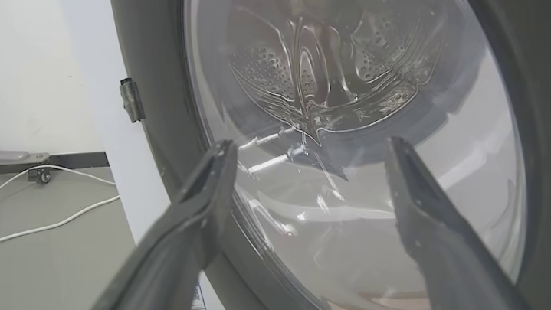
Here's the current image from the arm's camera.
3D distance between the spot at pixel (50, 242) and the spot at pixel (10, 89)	17.5 inches.
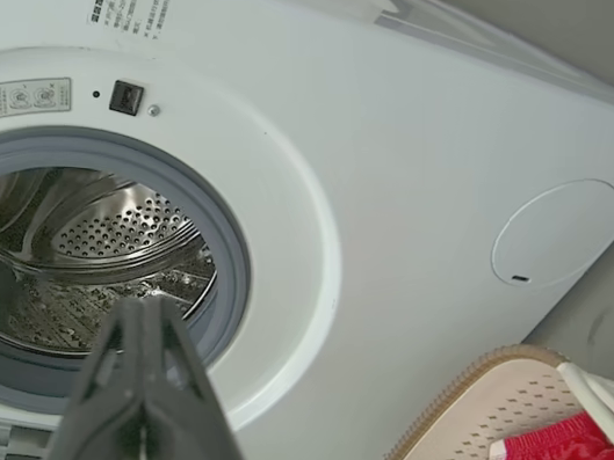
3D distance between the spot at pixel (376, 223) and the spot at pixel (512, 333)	8.7 inches.
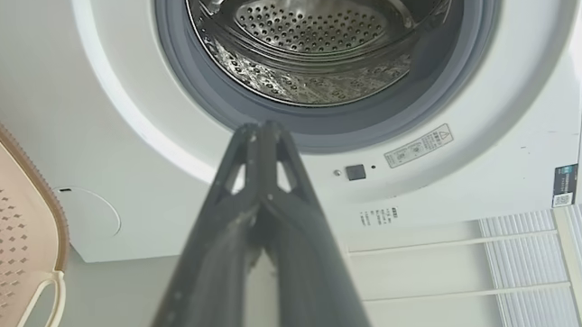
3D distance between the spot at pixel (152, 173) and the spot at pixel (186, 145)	2.4 inches.
